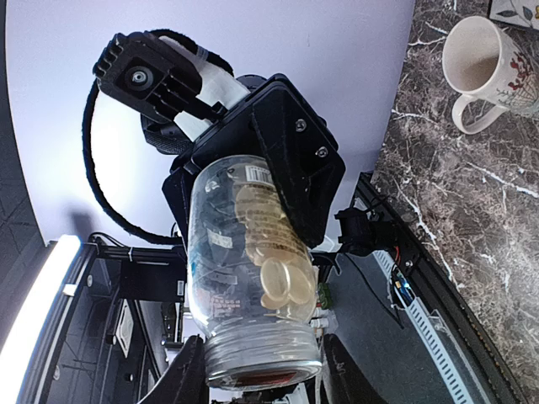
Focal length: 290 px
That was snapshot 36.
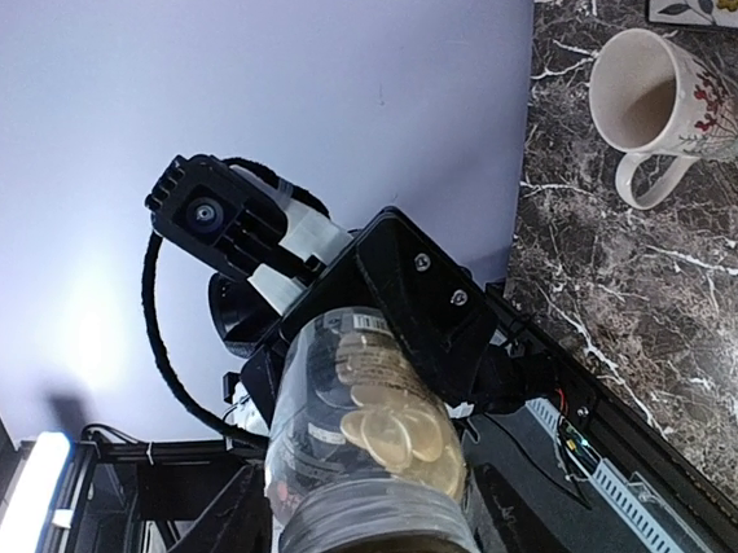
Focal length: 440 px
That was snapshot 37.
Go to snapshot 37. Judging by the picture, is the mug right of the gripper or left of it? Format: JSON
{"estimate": "right"}

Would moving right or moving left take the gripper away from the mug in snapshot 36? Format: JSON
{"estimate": "left"}

